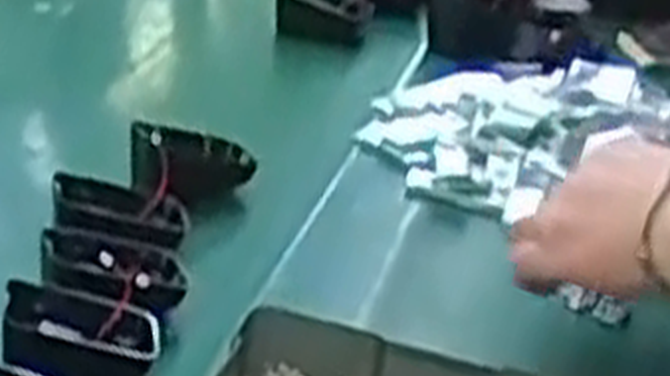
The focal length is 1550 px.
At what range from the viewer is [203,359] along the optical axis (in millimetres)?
846

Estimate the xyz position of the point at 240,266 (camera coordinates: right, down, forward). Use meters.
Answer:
(-0.053, 0.044, 0.870)

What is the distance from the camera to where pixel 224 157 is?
0.88m

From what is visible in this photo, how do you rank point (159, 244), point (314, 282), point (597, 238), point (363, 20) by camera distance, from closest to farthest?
point (597, 238) < point (159, 244) < point (314, 282) < point (363, 20)

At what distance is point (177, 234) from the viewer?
781 millimetres

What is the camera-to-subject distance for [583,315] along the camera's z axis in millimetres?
775

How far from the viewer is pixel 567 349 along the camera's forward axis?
0.80 meters

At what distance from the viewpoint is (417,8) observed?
1143 millimetres

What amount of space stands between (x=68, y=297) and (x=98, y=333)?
0.069ft

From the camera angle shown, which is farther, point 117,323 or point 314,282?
point 314,282

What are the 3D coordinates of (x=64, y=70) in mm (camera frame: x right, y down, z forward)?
(-232, -101, 1315)

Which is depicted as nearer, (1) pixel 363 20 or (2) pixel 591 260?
(2) pixel 591 260

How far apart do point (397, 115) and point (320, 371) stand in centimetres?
34.4

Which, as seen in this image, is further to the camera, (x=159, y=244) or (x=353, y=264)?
(x=353, y=264)

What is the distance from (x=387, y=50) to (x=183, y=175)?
369 millimetres

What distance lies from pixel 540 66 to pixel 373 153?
0.13 metres

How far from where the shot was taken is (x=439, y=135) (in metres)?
0.94

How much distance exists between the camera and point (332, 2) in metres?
1.17

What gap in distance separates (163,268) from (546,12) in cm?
49.0

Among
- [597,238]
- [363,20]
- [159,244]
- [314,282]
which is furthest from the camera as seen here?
[363,20]

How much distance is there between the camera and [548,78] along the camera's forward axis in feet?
3.22

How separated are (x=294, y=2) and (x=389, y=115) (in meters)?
0.24

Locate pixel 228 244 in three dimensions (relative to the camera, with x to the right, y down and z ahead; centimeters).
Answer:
(-5.9, 3.2, 86.3)
